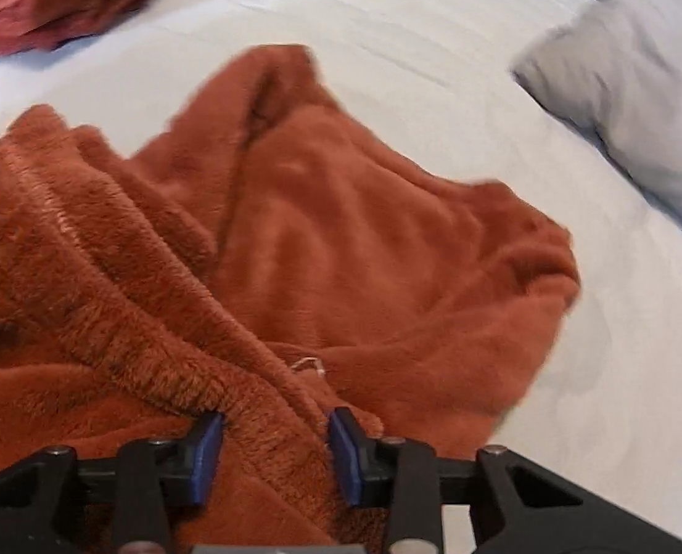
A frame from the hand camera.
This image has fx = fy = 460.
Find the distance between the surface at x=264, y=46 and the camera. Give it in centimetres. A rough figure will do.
about 30 centimetres
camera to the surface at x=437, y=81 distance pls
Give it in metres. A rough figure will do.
about 0.43 metres
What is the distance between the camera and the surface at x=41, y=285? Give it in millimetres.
about 117 millimetres
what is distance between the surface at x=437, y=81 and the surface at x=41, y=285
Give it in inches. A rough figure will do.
about 16 inches
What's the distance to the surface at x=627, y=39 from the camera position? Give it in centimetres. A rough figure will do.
about 46 centimetres
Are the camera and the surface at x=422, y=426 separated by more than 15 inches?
no
